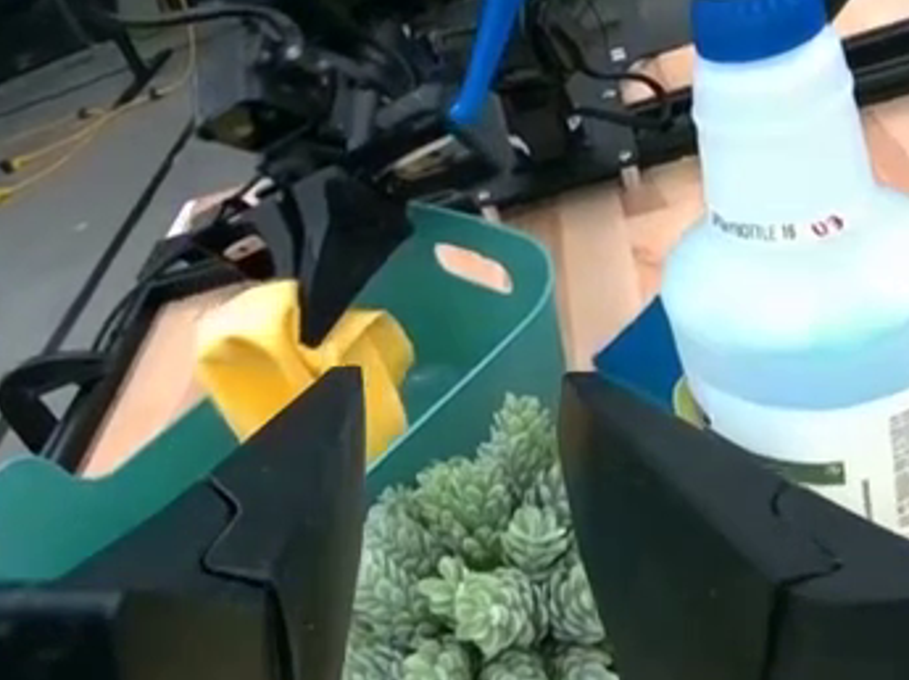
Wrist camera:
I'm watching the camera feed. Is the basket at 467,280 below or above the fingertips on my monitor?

above

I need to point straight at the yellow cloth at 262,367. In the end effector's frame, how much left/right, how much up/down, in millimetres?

left by 71 millimetres, then down by 126 millimetres

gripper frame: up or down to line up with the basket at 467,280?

down

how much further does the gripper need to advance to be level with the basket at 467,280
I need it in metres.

about 0.341 metres

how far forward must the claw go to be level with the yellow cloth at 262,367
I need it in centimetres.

about 25.6 centimetres

